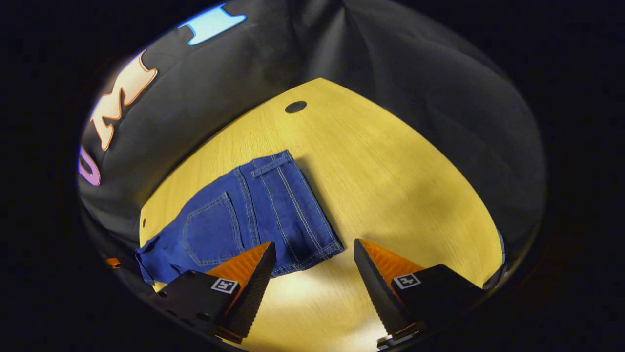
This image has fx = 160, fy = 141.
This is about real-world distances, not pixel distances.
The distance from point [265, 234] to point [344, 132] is 22 centimeters.
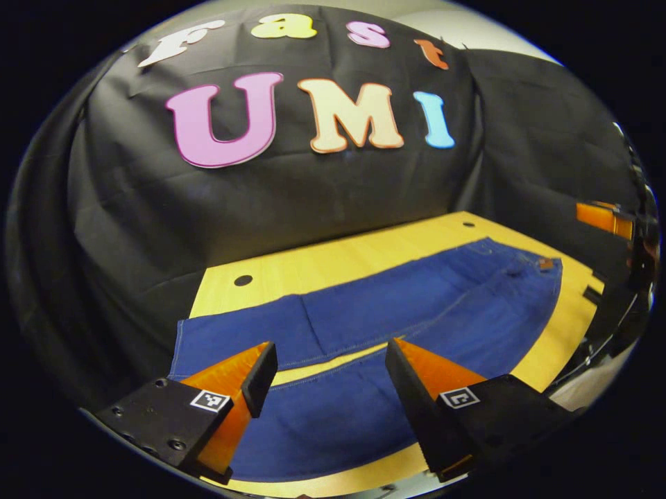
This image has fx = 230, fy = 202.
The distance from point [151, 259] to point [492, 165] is 155 centimeters.
